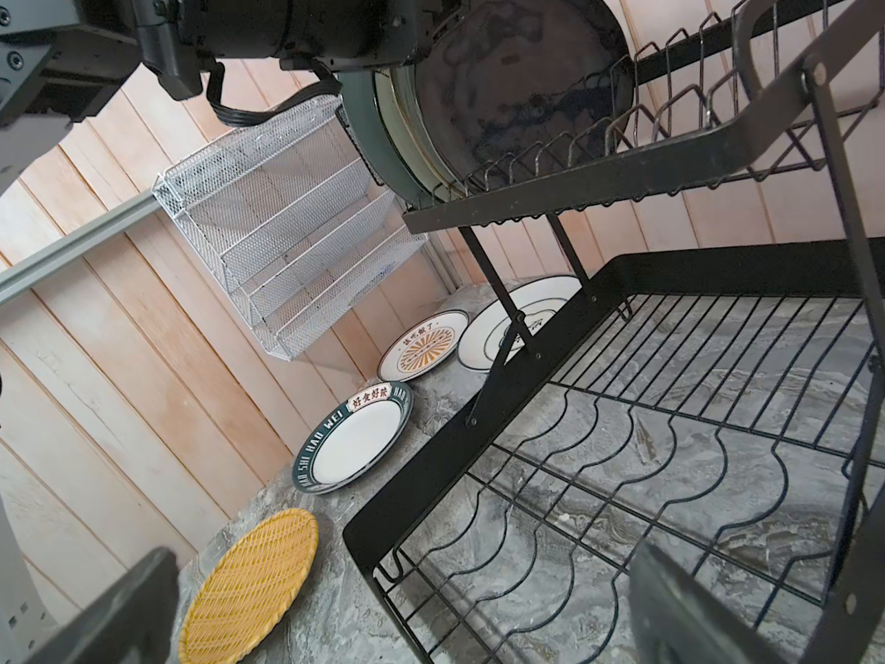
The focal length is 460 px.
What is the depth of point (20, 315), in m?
0.635
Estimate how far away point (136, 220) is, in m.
0.688
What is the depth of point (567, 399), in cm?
47.5
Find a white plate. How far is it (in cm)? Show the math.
Pixel: (426, 345)
Edges: (379, 377), (468, 317)
Apparent span = √((468 - 379)² + (377 - 317)²) = 107 px
Actual span ≈ 17.8 cm
Distance from the camera = focal length · actual span / apparent span = 460 · 17.8 / 107 = 76.5 cm
